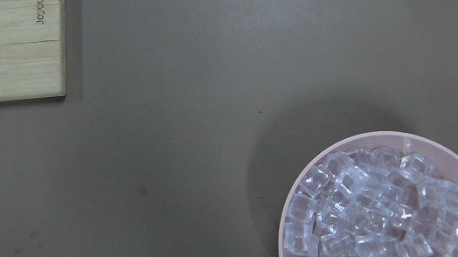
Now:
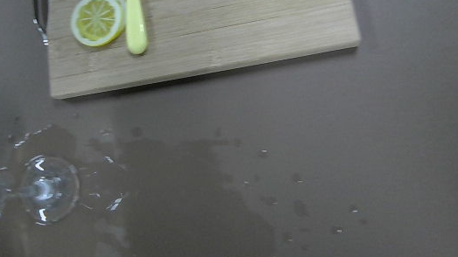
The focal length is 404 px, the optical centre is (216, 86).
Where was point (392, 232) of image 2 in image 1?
[60, 256]
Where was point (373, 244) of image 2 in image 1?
out of view
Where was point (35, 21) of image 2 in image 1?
out of view
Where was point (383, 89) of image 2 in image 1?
[77, 135]
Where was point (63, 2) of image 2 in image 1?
out of view
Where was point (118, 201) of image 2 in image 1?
out of view
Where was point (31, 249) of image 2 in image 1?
out of view
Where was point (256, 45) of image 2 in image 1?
out of view
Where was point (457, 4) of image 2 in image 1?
[149, 69]
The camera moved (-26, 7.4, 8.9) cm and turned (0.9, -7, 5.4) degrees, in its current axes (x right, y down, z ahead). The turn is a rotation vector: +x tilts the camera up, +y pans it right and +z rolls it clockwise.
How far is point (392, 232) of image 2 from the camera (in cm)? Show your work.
Match in image 1: (60, 256)
Lens distortion: small
Corrected for the turn = (60, 256) rotated by (-0.9, 7, -5.4) degrees = (130, 269)
Parallax in x = 130 - 392 = -262 px
Pixels from centre = 130 - 216 = -86 px
Depth = (focal length × move right - pixels from centre × move ahead) / parallax = (404 × (-26) - (-86) × 8.9) / (-262) = (-10504 - (-765.4)) / (-262) = -9738.6 / (-262) = 37.2 cm
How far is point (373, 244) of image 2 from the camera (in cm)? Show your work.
Match in image 1: out of view, so can't triangulate
Estimated depth ≈ 37.3 cm
